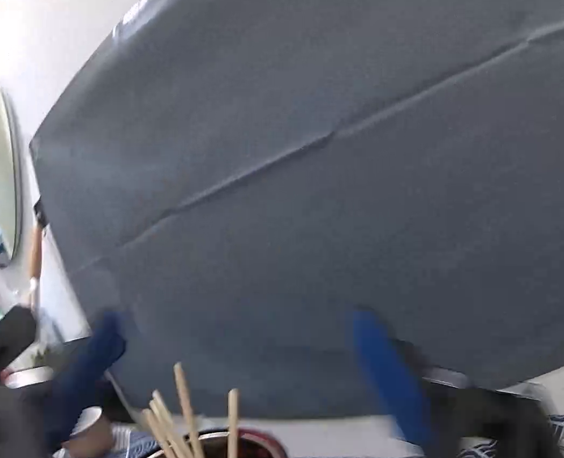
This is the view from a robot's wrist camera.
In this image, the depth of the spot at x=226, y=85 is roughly 31.7 cm.
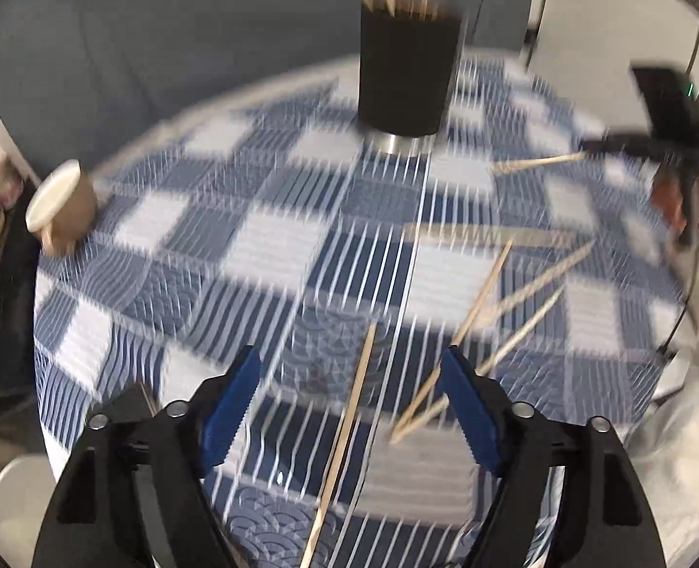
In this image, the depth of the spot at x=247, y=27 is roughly 28.7 cm.
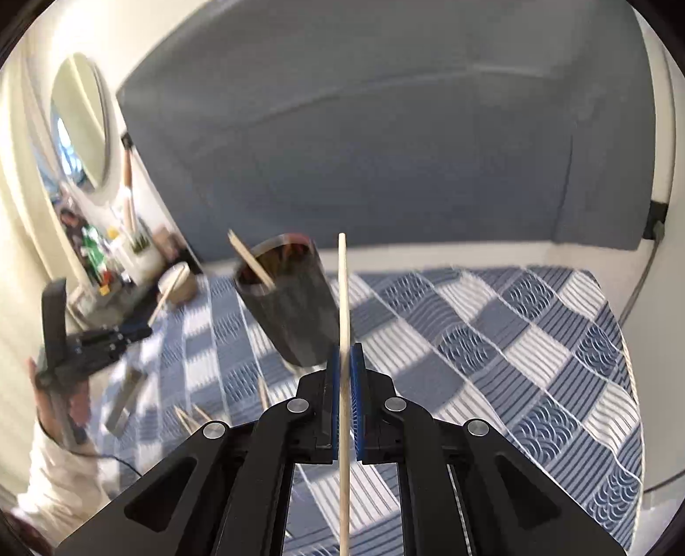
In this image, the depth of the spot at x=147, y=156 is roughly 51.9 cm.
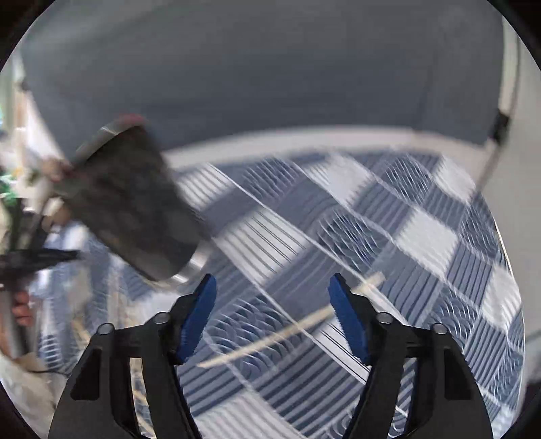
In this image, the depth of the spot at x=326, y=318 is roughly 17.2 cm.
